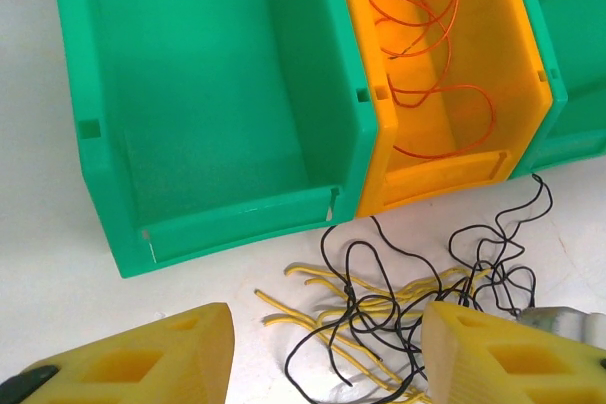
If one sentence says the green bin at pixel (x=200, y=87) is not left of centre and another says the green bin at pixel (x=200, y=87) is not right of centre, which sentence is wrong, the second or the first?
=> The first
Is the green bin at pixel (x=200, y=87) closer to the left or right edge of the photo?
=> Left
